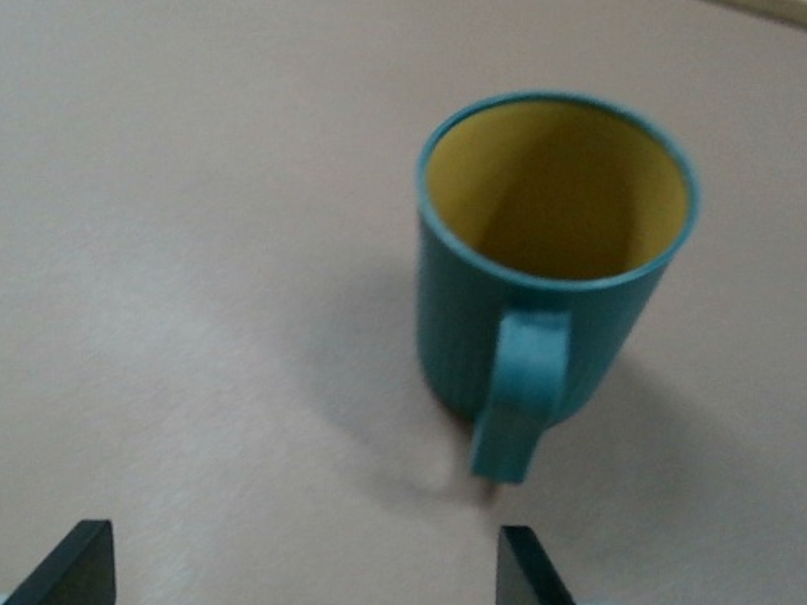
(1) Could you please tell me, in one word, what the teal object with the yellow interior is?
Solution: Mug
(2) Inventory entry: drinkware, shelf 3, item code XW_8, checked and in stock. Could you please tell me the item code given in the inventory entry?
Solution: The item code is XW_8.
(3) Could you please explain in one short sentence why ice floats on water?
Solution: Ice floats because it is less dense than liquid water.
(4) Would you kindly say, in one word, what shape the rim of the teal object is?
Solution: Round
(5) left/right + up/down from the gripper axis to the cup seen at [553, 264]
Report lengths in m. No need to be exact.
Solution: Roughly 0.09 m to the right and 0.07 m up.
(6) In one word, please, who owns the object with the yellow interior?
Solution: Unknown
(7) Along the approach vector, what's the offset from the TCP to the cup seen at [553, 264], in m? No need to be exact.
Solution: Close to 0.11 m.
